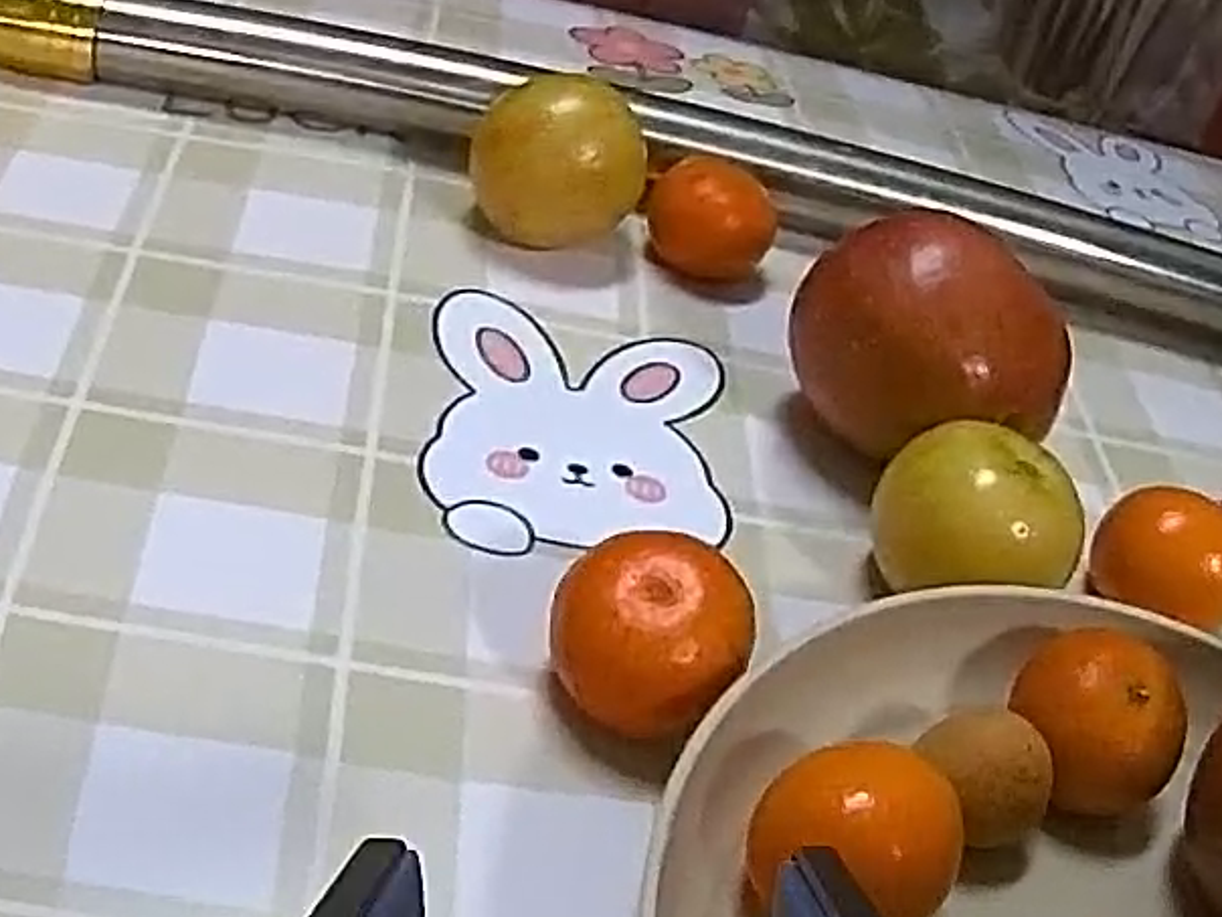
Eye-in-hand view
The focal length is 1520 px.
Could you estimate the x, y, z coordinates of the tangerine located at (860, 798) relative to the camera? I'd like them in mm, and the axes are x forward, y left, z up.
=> [245, -45, -46]
